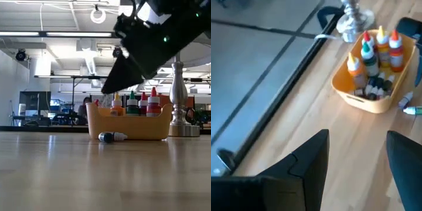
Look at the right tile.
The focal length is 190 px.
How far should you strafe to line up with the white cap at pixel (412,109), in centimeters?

right 14.4 cm

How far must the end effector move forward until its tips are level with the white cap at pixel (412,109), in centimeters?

30.0 cm

